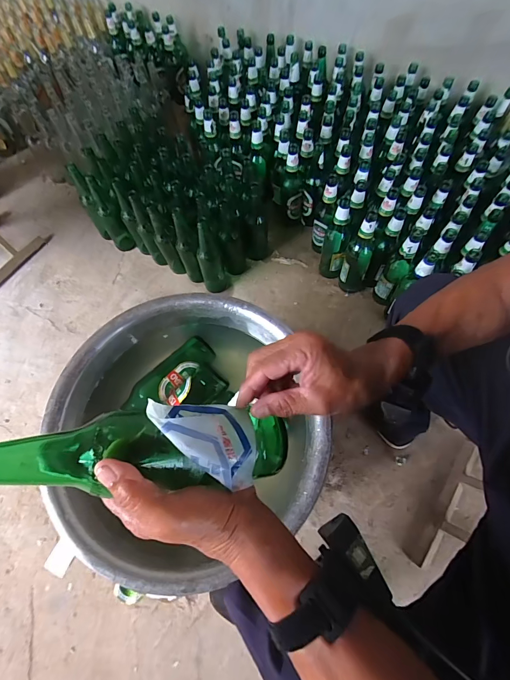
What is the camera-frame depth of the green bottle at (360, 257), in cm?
89.2
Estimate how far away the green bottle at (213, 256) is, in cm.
90.6
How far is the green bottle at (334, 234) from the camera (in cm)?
93.3
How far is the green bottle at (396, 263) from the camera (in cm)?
87.4
